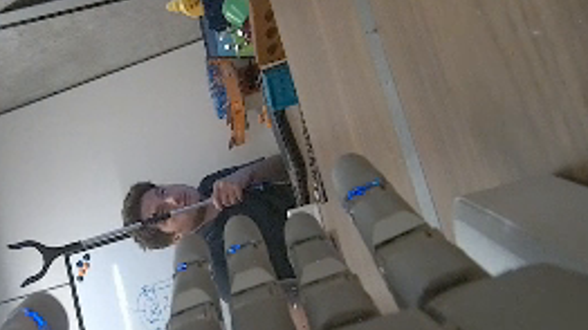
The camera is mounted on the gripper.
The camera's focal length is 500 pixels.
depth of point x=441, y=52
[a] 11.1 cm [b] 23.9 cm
b

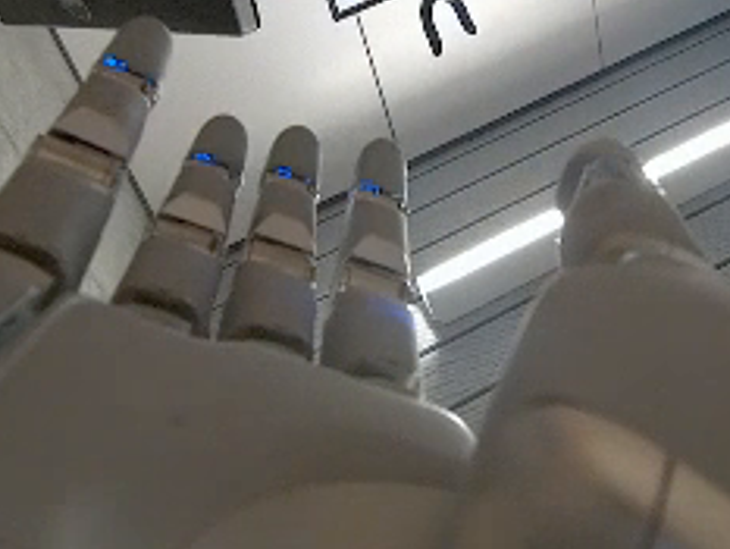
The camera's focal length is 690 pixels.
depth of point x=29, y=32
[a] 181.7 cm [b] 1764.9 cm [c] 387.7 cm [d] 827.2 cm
a

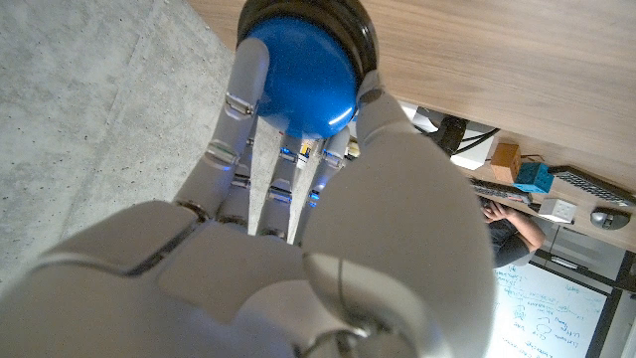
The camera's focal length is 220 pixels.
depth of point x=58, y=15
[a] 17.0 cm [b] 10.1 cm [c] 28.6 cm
c

